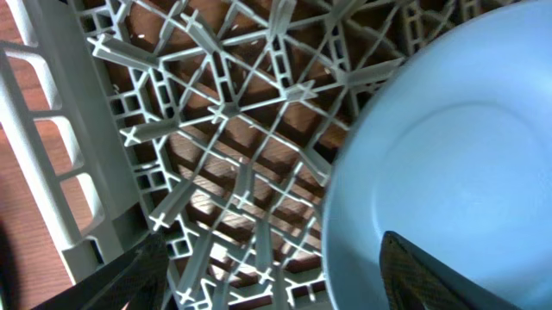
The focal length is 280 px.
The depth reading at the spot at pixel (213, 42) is 198 mm.
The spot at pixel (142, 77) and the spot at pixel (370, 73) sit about 186 mm from each other.
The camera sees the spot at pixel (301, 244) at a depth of 261 mm.
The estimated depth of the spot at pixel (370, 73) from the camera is 228 mm.
